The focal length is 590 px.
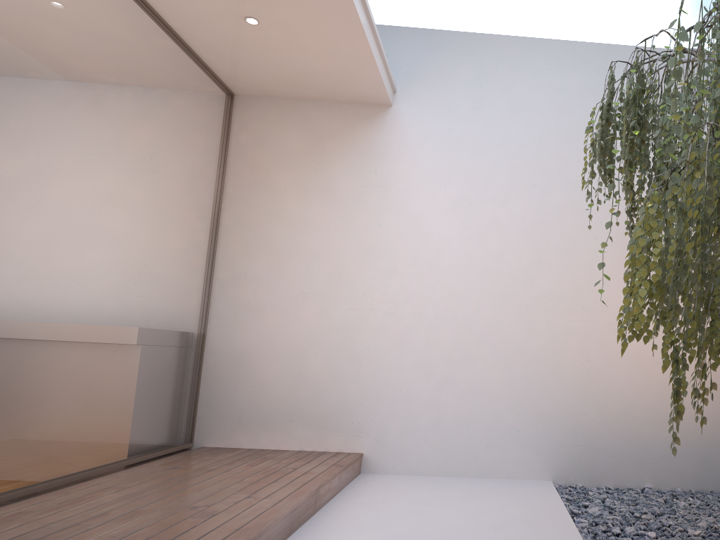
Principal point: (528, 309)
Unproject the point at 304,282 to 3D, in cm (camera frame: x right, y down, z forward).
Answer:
(-155, -19, 411)

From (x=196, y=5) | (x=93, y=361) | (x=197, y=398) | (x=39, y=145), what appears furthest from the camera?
(x=197, y=398)

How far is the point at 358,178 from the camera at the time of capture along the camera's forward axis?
13.8ft

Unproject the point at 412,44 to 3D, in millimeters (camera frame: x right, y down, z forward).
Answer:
(-868, -1933, 4308)

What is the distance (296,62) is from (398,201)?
1.08 meters

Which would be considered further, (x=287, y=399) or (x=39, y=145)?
(x=287, y=399)

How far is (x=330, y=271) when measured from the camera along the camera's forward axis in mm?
4131

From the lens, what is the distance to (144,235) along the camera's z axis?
326cm

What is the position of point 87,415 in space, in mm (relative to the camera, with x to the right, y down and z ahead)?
(-2147, 520, 2905)

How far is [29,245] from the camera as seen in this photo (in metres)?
2.47

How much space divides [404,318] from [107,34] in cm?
224

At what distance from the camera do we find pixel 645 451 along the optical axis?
4.17 meters

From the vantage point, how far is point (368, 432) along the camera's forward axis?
406 centimetres

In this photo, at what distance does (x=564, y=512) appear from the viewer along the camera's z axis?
324 centimetres

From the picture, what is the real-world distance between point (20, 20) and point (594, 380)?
353cm

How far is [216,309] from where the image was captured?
13.3 feet

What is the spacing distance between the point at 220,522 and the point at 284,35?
264 centimetres

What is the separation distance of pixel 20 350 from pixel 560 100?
344cm

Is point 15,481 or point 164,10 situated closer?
point 15,481

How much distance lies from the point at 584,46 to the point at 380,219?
6.45ft

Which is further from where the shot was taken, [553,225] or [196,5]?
[553,225]

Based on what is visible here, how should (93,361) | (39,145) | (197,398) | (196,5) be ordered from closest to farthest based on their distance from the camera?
(39,145) → (93,361) → (196,5) → (197,398)

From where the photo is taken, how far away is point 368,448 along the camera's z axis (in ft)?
13.3
